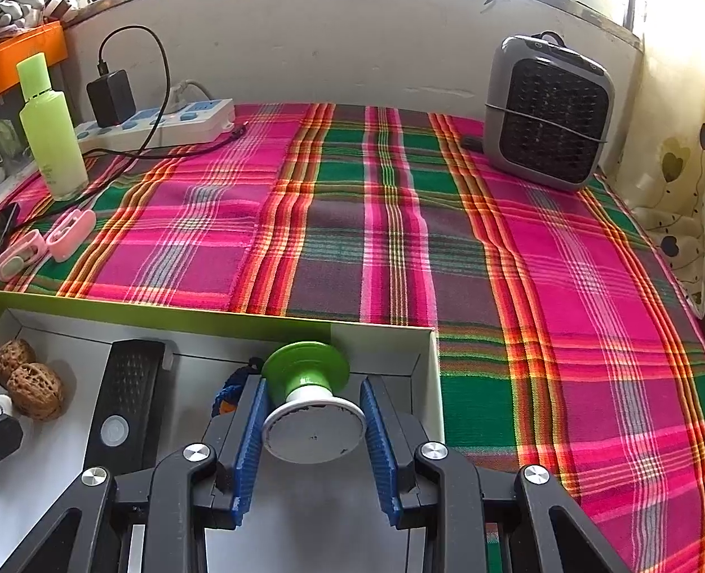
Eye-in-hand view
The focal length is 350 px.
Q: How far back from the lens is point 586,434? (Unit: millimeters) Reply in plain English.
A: The depth is 129 millimetres.
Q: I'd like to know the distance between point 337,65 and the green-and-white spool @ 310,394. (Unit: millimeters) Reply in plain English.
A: About 465 millimetres.
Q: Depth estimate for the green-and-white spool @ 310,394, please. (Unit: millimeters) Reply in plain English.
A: The camera is 102 millimetres from the green-and-white spool @ 310,394.
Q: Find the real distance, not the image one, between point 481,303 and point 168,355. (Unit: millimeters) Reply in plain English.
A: Close to 157 millimetres.
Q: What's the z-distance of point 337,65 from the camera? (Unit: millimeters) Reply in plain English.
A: 416 millimetres from the camera.
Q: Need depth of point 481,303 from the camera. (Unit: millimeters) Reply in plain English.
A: 180 millimetres, roughly.
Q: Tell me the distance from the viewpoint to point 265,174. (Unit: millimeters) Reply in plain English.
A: Roughly 259 millimetres.
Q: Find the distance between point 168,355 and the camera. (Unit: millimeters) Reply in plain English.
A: Roughly 129 millimetres.
